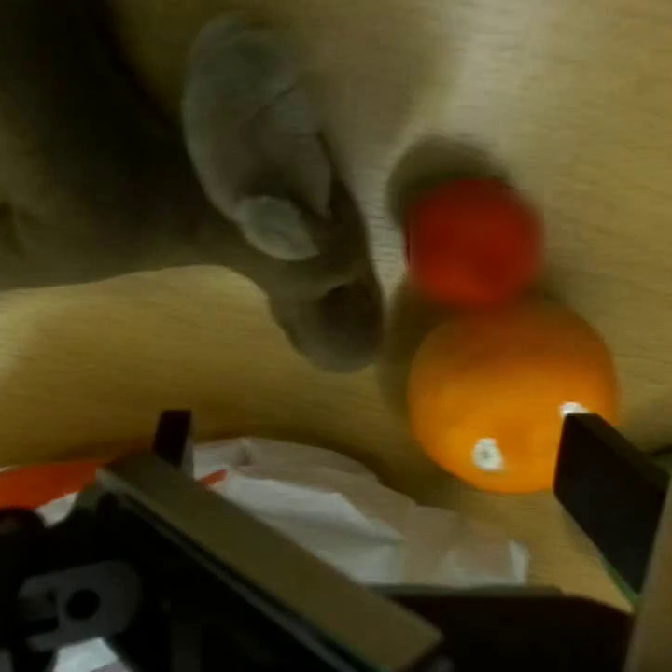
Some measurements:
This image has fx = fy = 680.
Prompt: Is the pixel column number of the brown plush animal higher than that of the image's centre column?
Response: No

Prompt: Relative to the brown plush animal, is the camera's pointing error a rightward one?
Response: Yes

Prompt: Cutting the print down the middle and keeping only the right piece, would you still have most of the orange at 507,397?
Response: Yes

